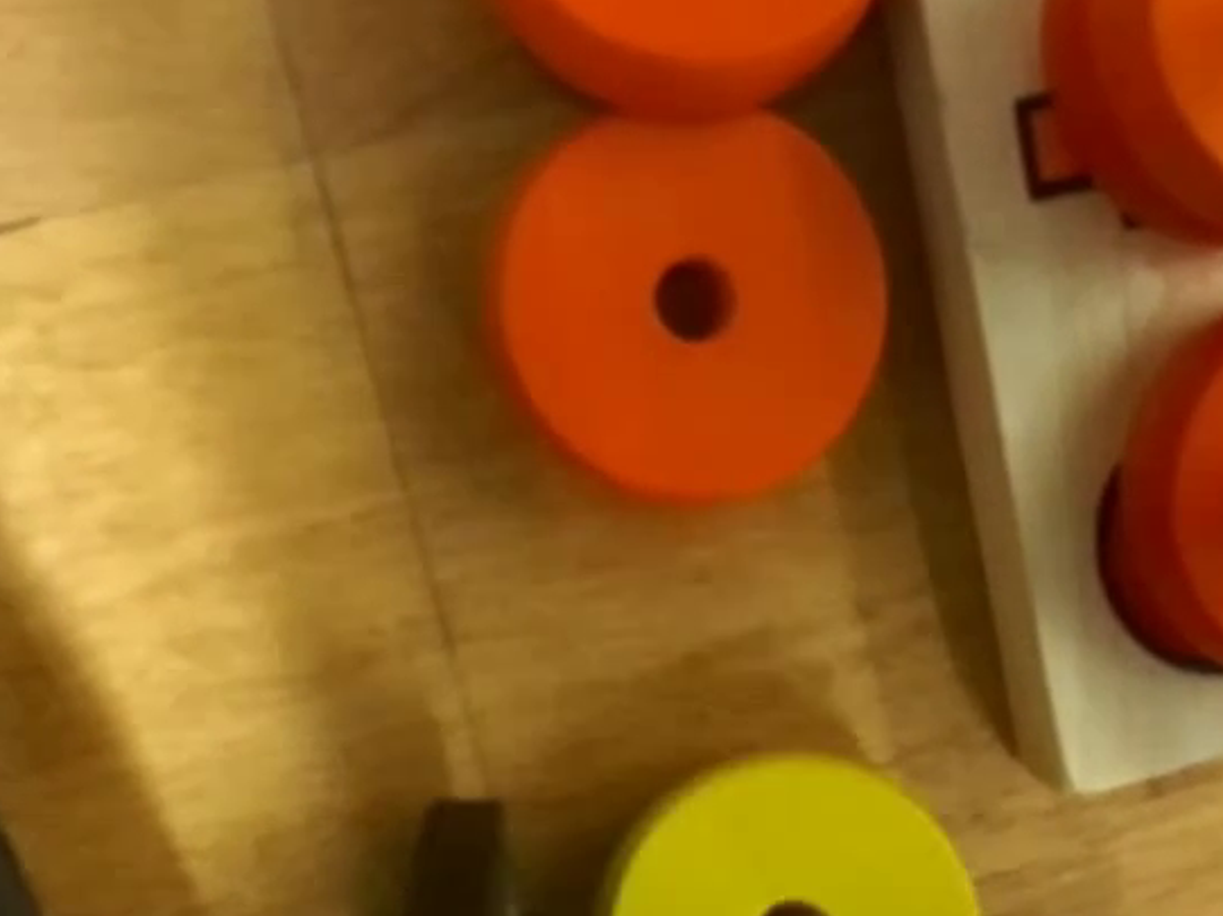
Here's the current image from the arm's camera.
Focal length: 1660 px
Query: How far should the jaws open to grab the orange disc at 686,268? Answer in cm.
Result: 3.6 centimetres wide.
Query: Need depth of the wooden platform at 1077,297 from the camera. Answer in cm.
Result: Estimated at 15.4 centimetres.
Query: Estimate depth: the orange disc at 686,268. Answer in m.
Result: Roughly 0.152 metres from the viewpoint.
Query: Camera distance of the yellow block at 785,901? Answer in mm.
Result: Roughly 150 millimetres from the viewpoint.
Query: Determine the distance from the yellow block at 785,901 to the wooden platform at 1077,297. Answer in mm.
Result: Best guess: 62 millimetres.
